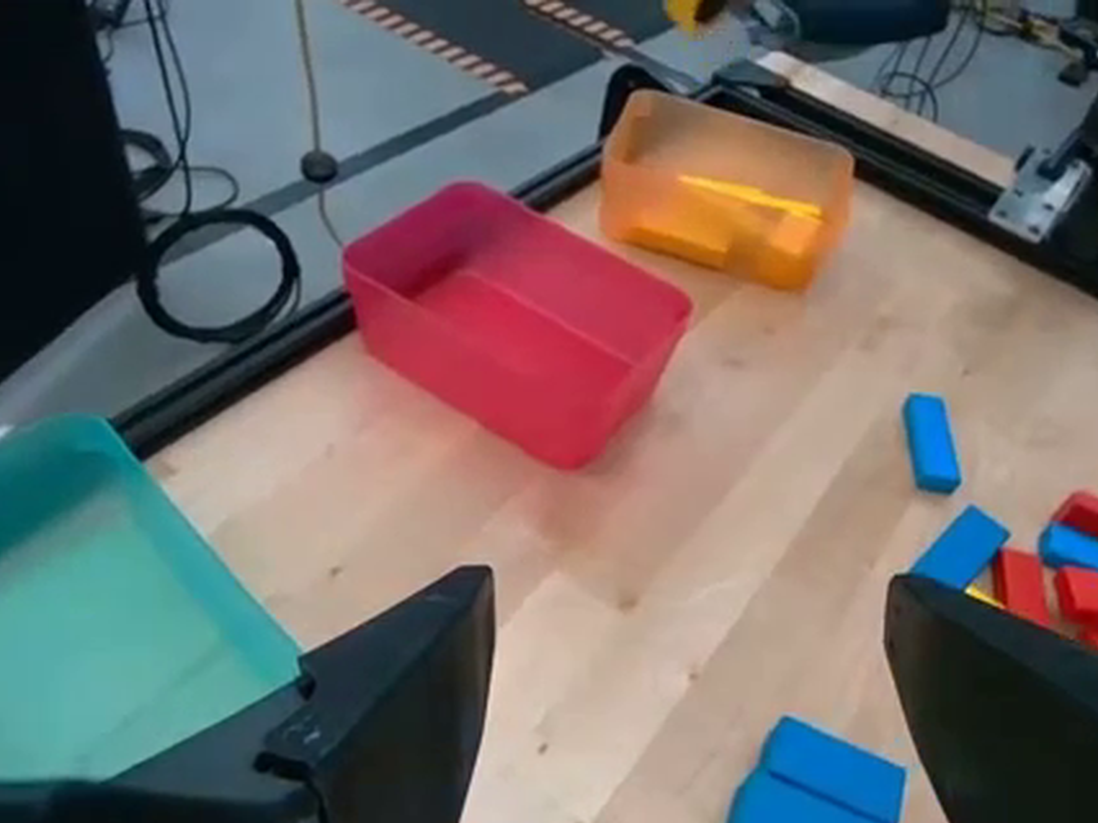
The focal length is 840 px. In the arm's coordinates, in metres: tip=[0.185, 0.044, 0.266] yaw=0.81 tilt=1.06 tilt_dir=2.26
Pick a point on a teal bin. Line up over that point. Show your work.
Teal bin: at (34, 630)
Where the gripper would land: below the image
Gap right in the image ≈ -0.217 m
Gap up in the image ≈ 0.130 m
Image right, in the arm's axes = (cos(yaw), sin(yaw)) = (cos(0.81), sin(0.81)) = (0.689, 0.724)
Image up, in the arm's axes = (-sin(yaw), cos(yaw)) = (-0.724, 0.689)
Move = gap right * image right + gap up * image up = -0.217 * (0.689, 0.724) + 0.130 * (-0.724, 0.689) = (-0.244, -0.068) m
Goal = tip + move = (0.185, 0.044) + (-0.244, -0.068) = (-0.059, -0.024) m
Distance to move = sqrt((-0.244)^2 + (-0.068)^2) = 0.253 m
Already lined up (within 0.02 m)? 0.253 >= 0.02, so no
